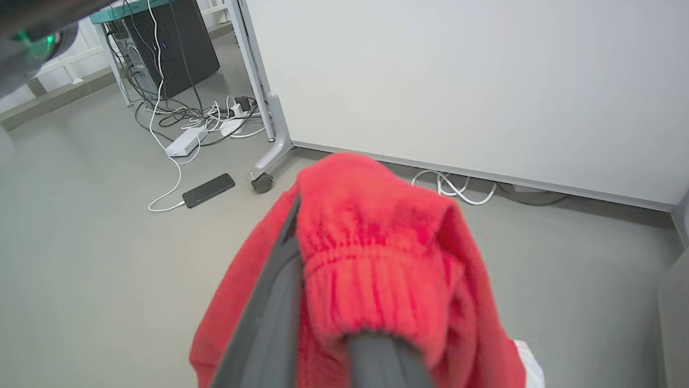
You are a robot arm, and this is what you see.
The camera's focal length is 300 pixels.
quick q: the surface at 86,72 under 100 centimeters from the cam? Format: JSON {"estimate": false}
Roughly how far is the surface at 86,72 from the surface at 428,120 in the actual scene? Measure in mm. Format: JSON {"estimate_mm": 2580}
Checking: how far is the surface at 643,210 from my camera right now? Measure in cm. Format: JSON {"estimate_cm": 66.6}
